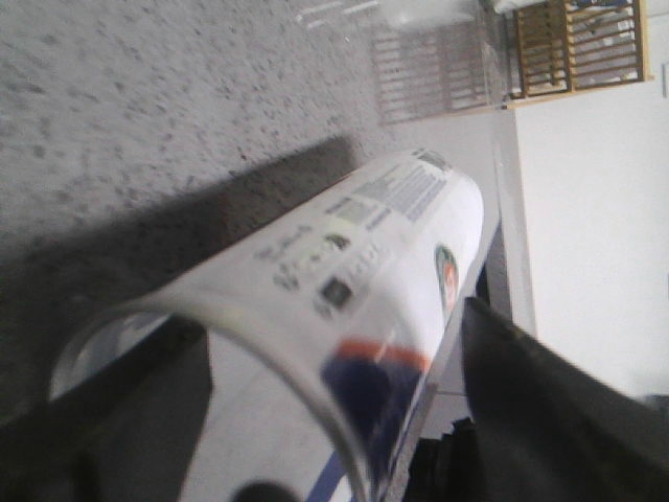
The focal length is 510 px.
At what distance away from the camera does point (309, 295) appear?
4.31 inches

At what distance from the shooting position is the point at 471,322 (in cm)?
11.1

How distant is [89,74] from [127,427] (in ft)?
0.329

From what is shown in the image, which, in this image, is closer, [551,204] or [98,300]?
[98,300]

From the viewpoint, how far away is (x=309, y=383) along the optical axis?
0.302 feet

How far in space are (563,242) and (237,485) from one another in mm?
1328

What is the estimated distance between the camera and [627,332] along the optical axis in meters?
1.354

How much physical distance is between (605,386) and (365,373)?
0.144ft

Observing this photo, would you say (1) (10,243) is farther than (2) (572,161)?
No

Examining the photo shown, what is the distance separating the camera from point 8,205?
0.115 meters

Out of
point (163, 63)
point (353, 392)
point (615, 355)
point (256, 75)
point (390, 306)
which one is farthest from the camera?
point (615, 355)

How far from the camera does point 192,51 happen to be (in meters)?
0.178

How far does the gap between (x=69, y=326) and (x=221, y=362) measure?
0.059 m

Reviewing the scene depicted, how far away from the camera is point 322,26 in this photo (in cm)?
28.0

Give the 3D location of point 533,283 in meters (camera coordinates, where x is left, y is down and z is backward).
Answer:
(-0.539, 0.153, -1.401)

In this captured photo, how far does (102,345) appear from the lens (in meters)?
0.131

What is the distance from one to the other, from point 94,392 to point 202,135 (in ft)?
0.379

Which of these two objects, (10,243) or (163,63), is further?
(163,63)

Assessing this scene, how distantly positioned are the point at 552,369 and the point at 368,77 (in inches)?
11.12

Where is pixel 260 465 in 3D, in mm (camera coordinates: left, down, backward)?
(27, 87, -189)

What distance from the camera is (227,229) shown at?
7.28 inches

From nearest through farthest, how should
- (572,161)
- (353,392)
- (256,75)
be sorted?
(353,392) → (256,75) → (572,161)

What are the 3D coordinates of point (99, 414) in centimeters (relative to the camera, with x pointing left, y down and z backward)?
(3.3, 2.6, -7.2)
